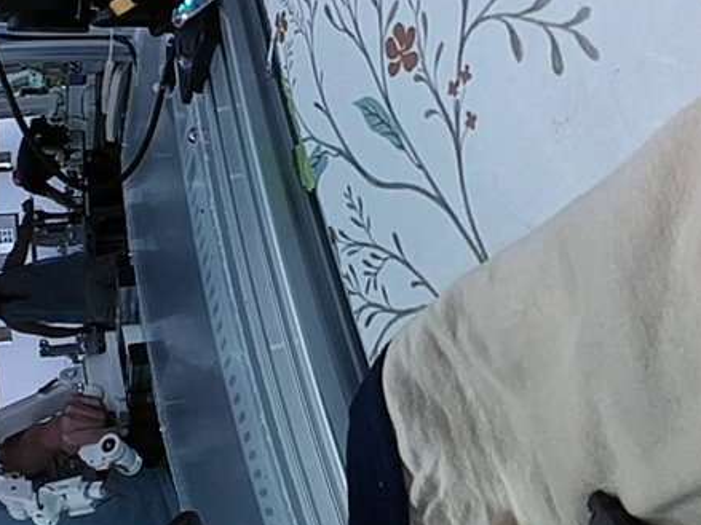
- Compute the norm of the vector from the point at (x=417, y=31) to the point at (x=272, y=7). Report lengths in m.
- Best guess: 0.113 meters.
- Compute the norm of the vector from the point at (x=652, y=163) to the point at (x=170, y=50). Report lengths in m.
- Best guess: 0.433 meters.
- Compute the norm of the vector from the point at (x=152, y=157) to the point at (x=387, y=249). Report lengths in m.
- Best guess: 0.411 meters.
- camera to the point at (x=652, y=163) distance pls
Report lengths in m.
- 0.076 meters.
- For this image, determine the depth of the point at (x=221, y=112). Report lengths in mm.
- About 296 millimeters from the camera.
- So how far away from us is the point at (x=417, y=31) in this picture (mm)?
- About 134 millimeters.
